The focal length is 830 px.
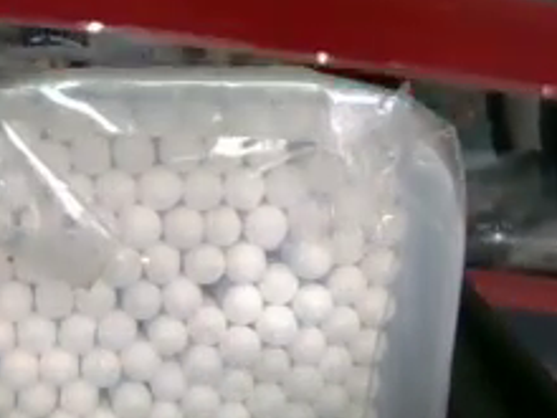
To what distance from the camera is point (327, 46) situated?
0.341 m

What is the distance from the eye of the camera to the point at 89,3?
12.15 inches

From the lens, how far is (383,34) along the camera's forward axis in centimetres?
34.1

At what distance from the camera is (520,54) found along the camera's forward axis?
0.360 meters

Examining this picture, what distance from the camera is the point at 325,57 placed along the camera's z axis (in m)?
0.343

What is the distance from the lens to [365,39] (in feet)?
1.118

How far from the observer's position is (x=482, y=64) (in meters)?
0.360

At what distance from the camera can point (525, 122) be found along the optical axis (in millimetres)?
761
